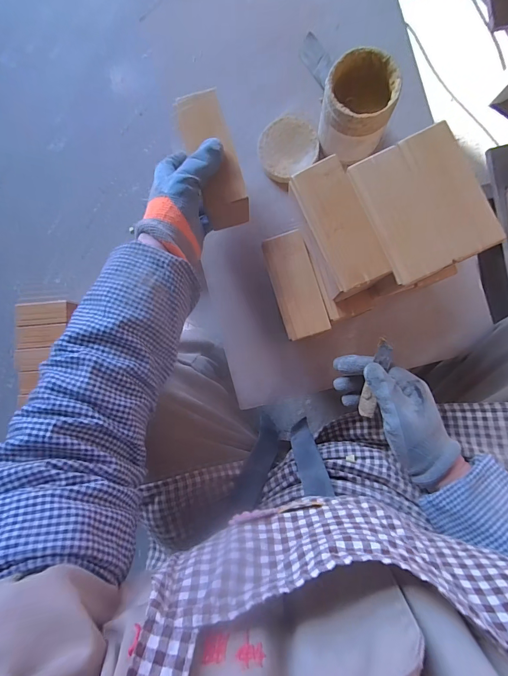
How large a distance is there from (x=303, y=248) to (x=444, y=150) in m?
0.161

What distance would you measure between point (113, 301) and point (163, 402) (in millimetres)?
148

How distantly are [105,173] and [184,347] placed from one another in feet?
1.978

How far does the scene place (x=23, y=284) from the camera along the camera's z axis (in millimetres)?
920

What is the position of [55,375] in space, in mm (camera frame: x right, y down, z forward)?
(-155, 30, 264)

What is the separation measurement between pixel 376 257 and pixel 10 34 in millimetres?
1229

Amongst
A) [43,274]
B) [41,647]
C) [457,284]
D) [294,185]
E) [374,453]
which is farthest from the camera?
[43,274]

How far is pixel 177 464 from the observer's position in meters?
0.386

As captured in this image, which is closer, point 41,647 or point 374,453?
point 41,647

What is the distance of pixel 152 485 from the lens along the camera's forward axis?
0.382m

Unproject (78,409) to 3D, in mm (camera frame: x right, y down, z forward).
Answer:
(-133, 54, 256)

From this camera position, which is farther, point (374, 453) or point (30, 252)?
point (30, 252)

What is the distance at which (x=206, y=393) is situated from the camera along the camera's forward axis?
0.445 metres

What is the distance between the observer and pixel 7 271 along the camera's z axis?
0.920 metres

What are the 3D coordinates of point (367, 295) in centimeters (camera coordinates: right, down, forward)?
(13.0, -4.9, 38.9)

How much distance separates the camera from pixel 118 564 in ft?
0.742

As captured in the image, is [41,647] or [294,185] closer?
[41,647]

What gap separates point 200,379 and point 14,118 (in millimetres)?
999

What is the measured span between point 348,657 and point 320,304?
303 mm

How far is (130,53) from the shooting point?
88.1 cm

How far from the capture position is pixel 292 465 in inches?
16.43

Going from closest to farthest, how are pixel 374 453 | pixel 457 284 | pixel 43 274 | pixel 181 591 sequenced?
pixel 181 591, pixel 374 453, pixel 457 284, pixel 43 274

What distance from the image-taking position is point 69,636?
160mm
